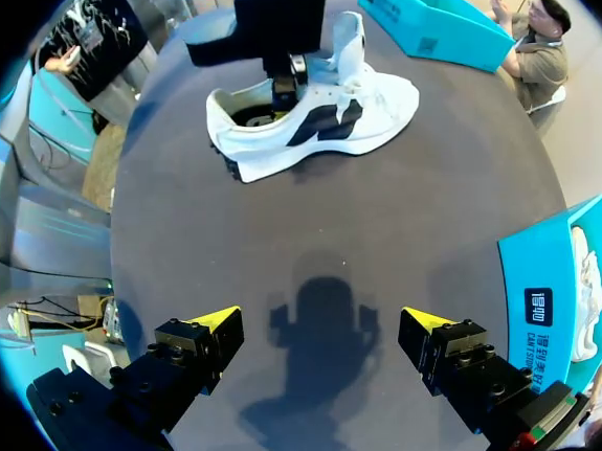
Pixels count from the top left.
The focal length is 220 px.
Quick one: depth of point (x=137, y=187)? Use centimeters. Reply in plain English.

It's 31.3 centimetres away.

Is point (x=423, y=59) or is point (x=324, y=399) the farther one from the camera? Reply in plain English.

Point (x=423, y=59) is farther.

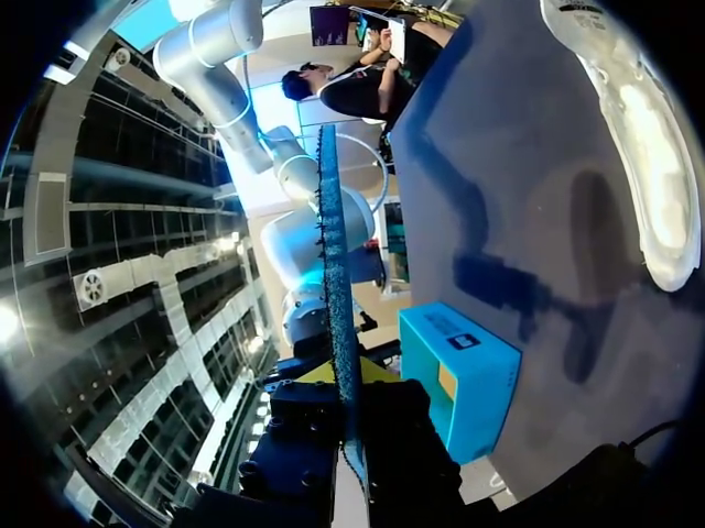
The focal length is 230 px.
Quick one: depth of point (x=240, y=364)? Use centimeters. Reply in plain English.

It's 533.4 centimetres away.

Is point (x=425, y=243) or is point (x=393, y=261) the farther one from the camera? Reply in plain English.

Point (x=393, y=261) is farther.

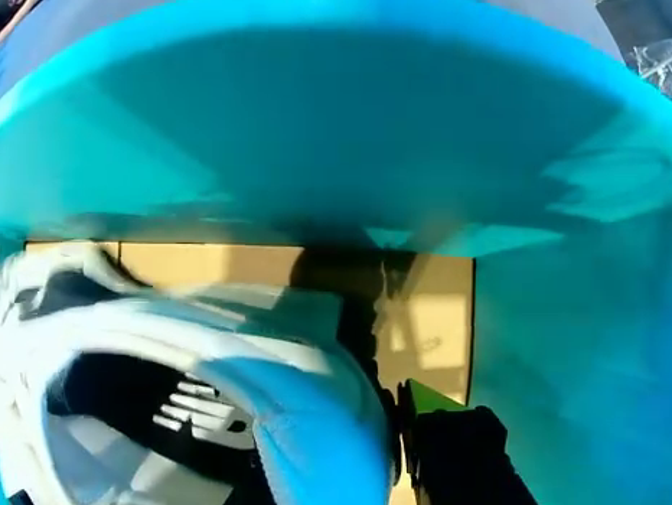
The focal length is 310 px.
Quick one: depth of point (x=522, y=297)? Use centimeters. Reply in plain English.

It's 10.4 centimetres away.

Is point (x=326, y=267) or is point (x=584, y=325) the farther one from the camera? Reply in plain English.

Point (x=326, y=267) is farther.

